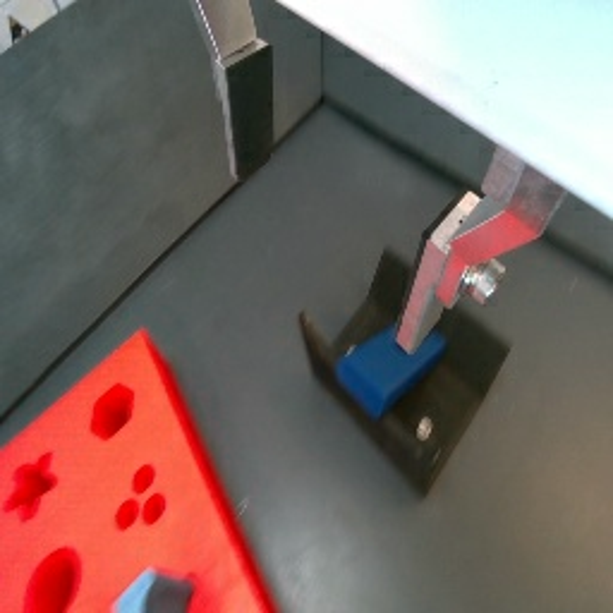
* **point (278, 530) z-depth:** 29 cm
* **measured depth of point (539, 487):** 27 cm
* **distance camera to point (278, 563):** 28 cm
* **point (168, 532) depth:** 25 cm
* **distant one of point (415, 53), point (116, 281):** Point (116, 281)
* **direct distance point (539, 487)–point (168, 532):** 27 cm
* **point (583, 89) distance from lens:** 6 cm
